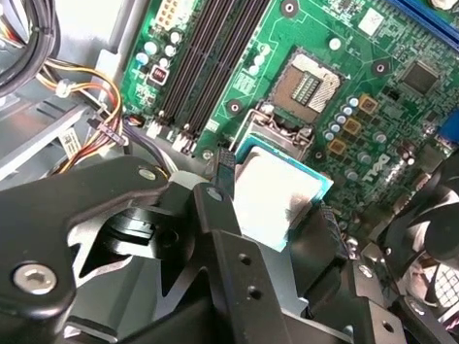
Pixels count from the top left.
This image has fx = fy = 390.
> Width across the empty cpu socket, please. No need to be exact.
4 cm
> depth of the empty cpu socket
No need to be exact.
27 cm
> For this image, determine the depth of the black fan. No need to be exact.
22 cm
